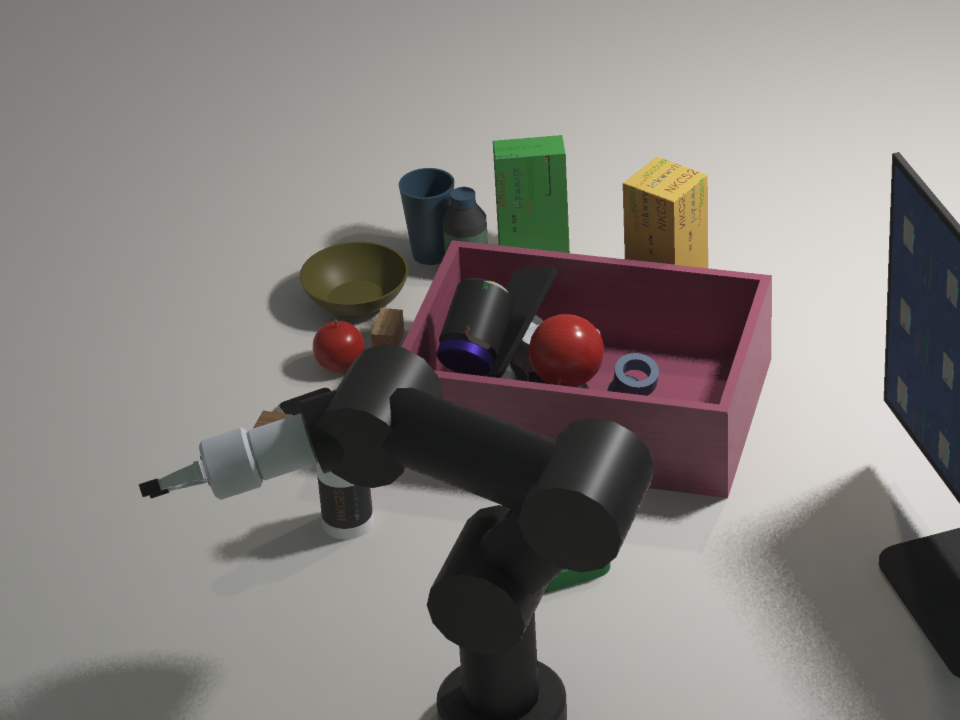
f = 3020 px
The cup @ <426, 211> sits 3.7 m from the camera.
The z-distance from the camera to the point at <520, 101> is 4.0 m.
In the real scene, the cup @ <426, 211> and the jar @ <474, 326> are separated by 0.3 m, point to point.
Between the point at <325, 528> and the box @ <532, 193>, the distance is 0.5 m.
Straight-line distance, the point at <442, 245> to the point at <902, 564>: 0.8 m.
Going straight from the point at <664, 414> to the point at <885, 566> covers 0.3 m.
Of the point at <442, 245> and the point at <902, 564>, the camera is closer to the point at <902, 564>.
